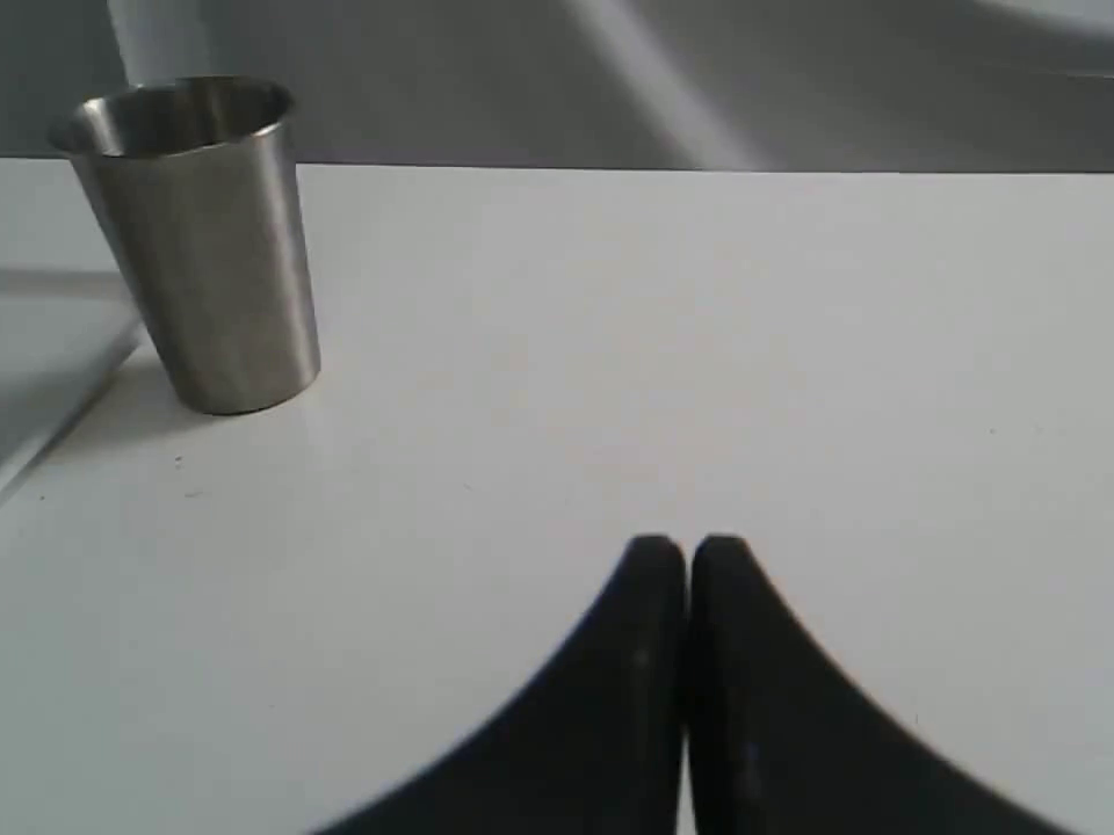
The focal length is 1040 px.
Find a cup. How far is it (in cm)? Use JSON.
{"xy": [202, 244], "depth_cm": 40.2}
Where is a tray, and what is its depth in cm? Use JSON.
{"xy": [5, 394], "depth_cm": 45.8}
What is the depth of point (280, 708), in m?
0.32
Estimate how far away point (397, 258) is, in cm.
58.1
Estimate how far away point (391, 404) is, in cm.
46.1
